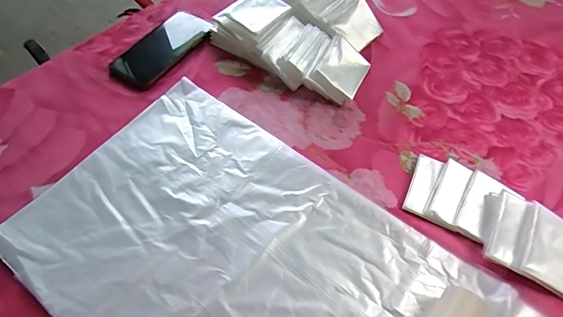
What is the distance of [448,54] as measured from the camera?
0.58m

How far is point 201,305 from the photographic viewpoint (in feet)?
1.14

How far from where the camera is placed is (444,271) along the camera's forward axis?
386mm

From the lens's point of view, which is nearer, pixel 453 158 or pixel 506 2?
pixel 453 158

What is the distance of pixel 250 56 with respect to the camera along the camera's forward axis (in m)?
0.55

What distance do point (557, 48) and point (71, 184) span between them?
0.71 m

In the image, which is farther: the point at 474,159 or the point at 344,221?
the point at 474,159

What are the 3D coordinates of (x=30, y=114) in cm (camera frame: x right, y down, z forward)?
(-32.5, -5.7, 46.2)

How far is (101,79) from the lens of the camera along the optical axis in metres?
0.50

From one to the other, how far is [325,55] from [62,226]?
387 mm

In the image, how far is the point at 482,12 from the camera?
63.6cm

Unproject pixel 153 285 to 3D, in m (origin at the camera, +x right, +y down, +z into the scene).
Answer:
(-0.130, 0.129, 0.356)

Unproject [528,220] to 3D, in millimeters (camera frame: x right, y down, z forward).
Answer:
(265, 68, 411)

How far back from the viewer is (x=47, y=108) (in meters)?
0.47

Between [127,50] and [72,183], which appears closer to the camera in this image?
[72,183]

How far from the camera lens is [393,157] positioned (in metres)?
0.47

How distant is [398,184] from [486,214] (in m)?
0.10

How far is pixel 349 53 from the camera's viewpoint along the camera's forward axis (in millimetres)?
532

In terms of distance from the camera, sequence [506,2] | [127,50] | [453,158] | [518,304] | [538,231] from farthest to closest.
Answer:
[506,2]
[127,50]
[453,158]
[538,231]
[518,304]

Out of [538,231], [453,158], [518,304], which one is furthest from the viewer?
[453,158]

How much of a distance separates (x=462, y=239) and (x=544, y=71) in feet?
1.05

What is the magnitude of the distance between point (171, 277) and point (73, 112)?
0.879ft

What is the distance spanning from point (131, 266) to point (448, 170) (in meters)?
0.38
